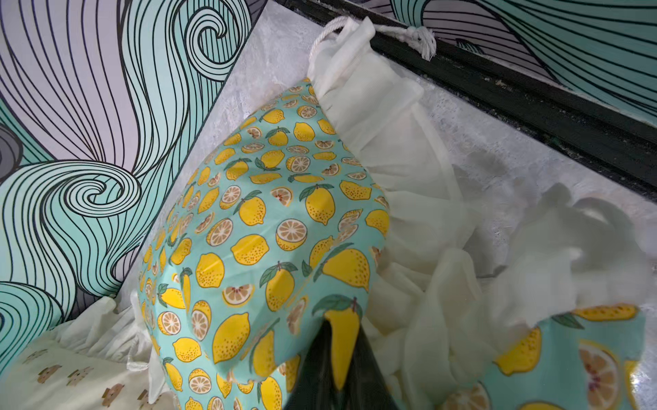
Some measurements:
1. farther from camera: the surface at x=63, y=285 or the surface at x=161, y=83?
the surface at x=63, y=285
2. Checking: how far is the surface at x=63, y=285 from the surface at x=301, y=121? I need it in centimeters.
60.6 cm
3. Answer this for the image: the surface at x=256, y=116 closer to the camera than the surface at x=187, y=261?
no
